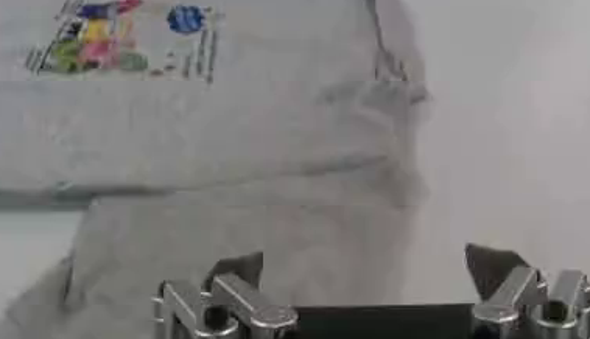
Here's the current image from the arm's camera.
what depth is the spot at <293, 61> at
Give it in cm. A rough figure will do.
45 centimetres.

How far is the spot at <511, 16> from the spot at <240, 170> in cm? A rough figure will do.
38 centimetres.

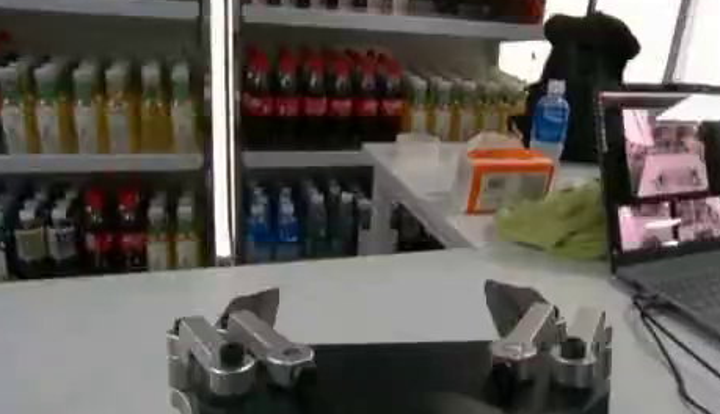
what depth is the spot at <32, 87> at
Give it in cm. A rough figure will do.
120 centimetres.

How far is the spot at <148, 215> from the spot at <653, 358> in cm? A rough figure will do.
118 centimetres.

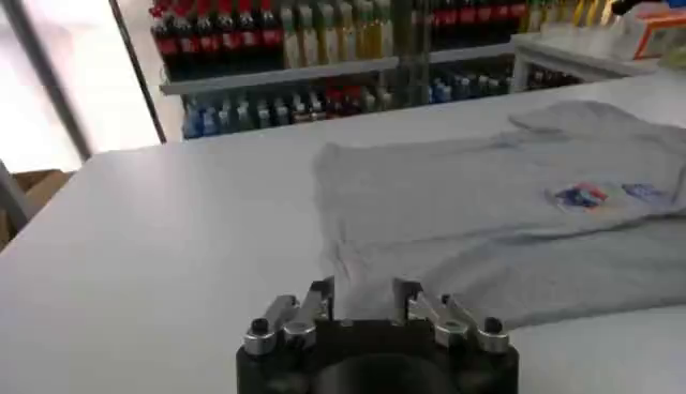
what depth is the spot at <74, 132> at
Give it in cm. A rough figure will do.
187 centimetres.

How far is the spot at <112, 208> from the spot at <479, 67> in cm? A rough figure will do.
165 centimetres.

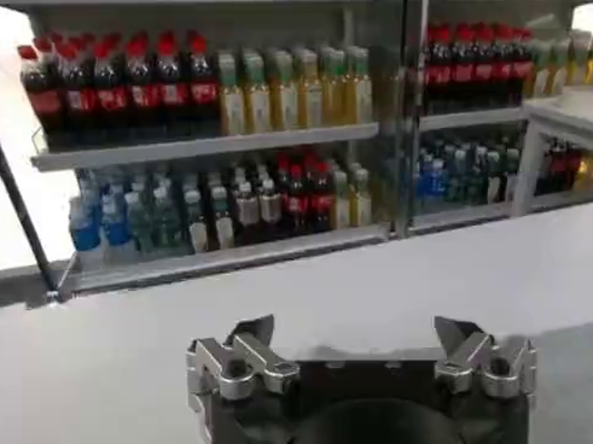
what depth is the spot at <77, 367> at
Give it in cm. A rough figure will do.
30 centimetres.

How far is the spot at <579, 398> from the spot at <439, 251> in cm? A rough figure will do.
19 centimetres.

